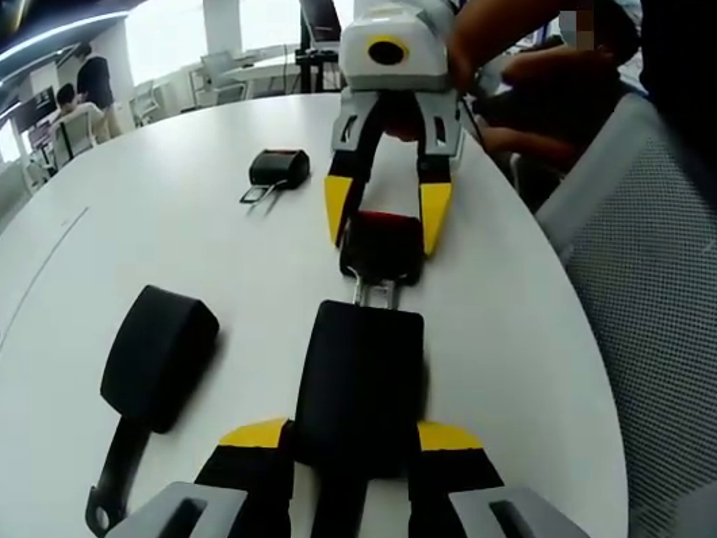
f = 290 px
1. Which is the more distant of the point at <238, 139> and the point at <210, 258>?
The point at <238, 139> is further away.
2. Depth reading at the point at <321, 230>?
It's about 213 mm away.
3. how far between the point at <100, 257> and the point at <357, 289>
roughly 253 mm
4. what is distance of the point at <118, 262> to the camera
Its depth is about 189 mm.
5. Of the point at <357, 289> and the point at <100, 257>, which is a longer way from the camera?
The point at <100, 257> is deeper.
